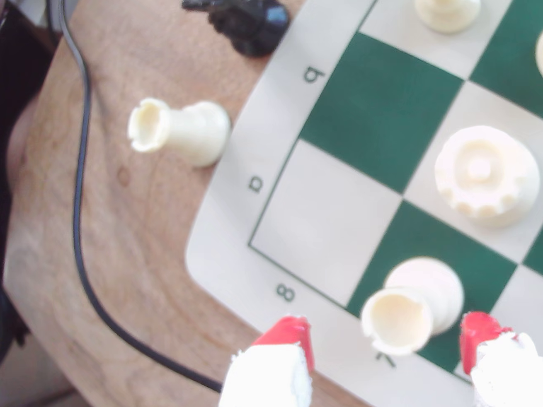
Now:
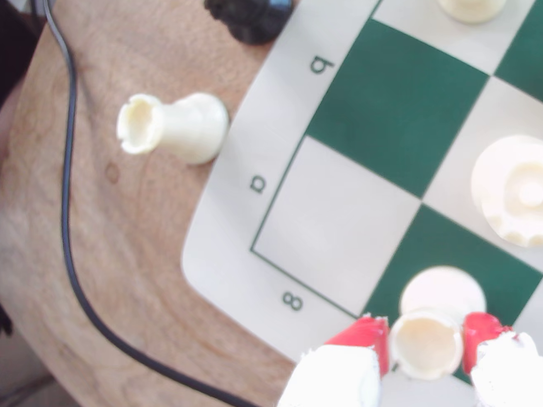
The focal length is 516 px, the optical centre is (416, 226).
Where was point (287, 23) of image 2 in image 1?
[283, 37]
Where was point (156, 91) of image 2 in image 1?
[165, 100]
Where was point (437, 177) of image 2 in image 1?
[416, 174]
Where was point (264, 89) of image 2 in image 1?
[262, 97]
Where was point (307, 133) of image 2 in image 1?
[300, 137]
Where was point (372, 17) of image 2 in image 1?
[359, 30]
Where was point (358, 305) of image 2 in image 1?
[345, 295]
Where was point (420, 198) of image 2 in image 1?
[401, 194]
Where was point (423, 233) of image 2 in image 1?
[404, 227]
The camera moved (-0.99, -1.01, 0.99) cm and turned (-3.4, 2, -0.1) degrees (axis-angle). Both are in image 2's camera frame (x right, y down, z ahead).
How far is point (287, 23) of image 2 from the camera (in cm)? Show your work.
Same point in image 1: (283, 37)
Lens distortion: too large to triangulate
Estimated depth ≈ 13.2 cm
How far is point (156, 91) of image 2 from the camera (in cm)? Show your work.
Same point in image 1: (165, 100)
Lens distortion: too large to triangulate
Estimated depth ≈ 14.2 cm
